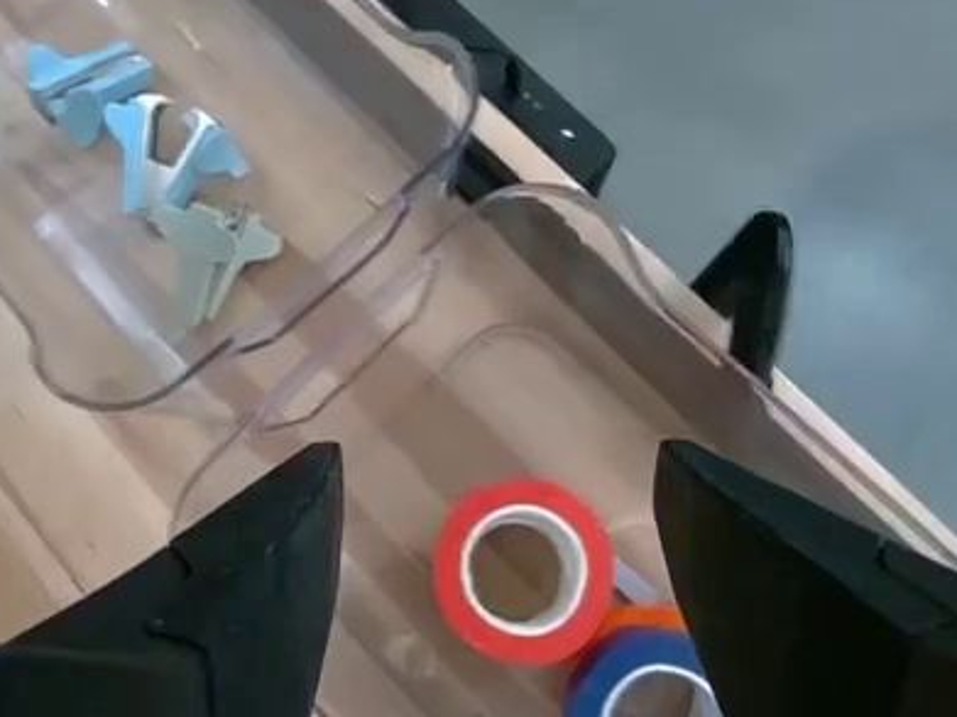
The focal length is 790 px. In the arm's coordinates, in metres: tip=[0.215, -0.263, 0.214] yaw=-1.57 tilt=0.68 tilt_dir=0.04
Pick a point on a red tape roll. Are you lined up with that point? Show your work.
Red tape roll: pixel (522, 561)
Going straight down, the gripper lands at: (481, 548)
Error right in the picture: about 0.017 m
Error up in the picture: about -0.002 m
Picture right, in the arm's axes = (cos(yaw), sin(yaw)) = (cos(-1.57), sin(-1.57)) = (0.001, -1.000)
Picture up, in the arm's axes = (-sin(yaw), cos(yaw)) = (1.000, 0.001)
Move = error right * picture right + error up * picture up = 0.017 * (0.001, -1.000) + (-0.002) * (1.000, 0.001) = (-0.002, -0.017) m
Target = tip + move = (0.215, -0.263) + (-0.002, -0.017) = (0.213, -0.280) m
Length of the move = sqrt((-0.002)^2 + (-0.017)^2) = 0.017 m
Lined up (within 0.02 m)? 0.017 < 0.02, so yes
